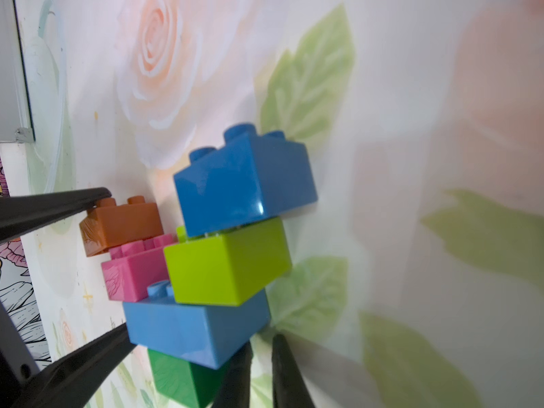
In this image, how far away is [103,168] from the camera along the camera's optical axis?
0.174 meters

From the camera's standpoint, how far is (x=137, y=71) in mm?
132

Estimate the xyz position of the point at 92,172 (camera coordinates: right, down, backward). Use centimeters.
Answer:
(-15.2, -2.5, -18.6)

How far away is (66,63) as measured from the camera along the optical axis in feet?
0.635

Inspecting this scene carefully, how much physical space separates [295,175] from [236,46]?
0.056 meters

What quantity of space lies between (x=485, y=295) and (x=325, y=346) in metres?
0.052

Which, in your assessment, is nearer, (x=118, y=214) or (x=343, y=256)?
(x=343, y=256)

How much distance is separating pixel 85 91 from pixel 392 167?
0.225m

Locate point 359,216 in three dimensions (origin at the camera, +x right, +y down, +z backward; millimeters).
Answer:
(27, 4, -73)

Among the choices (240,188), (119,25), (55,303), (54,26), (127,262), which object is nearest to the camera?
(240,188)

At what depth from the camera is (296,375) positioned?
2.72 inches

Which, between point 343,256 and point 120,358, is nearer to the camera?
point 343,256

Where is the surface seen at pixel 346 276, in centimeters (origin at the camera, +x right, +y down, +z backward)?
(2.5, 2.3, -7.8)

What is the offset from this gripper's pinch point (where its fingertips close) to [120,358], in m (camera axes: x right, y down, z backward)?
(-0.079, 0.025, -0.025)

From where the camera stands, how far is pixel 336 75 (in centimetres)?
7.2

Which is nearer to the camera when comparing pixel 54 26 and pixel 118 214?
pixel 118 214

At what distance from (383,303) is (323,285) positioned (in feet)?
0.064

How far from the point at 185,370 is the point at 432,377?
0.283 ft

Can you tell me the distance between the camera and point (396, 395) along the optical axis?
0.074 metres

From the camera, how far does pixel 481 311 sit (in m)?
0.060

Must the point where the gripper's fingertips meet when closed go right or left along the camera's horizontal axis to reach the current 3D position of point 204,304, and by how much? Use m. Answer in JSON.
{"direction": "left", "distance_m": 0.021}

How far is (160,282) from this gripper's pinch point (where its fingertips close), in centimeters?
5.4

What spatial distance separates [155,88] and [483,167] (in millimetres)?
142

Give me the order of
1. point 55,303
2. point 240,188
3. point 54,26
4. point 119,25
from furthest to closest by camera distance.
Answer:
point 55,303, point 54,26, point 119,25, point 240,188

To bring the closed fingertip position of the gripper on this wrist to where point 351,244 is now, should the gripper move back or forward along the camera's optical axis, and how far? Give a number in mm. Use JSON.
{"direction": "back", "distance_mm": 17}

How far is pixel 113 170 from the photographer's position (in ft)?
0.543

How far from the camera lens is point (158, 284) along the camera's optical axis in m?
0.104
